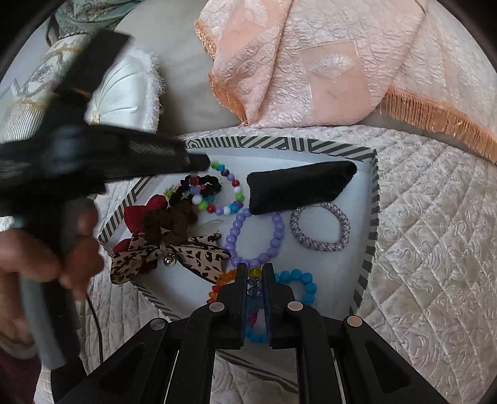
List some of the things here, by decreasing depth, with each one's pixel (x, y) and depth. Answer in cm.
1. multicolored beaded bracelet: [234, 208]; 21.3 cm
2. brown scrunchie: [169, 225]; 19.0 cm
3. black fabric pouch: [281, 190]; 17.3 cm
4. purple beaded bracelet: [272, 251]; 17.2 cm
5. leopard print bow scrunchie: [201, 255]; 17.2 cm
6. gray braided bracelet: [304, 240]; 16.7 cm
7. orange beaded bracelet: [224, 279]; 15.5 cm
8. blue beaded bracelet: [285, 277]; 15.1 cm
9. white box: [340, 277]; 14.0 cm

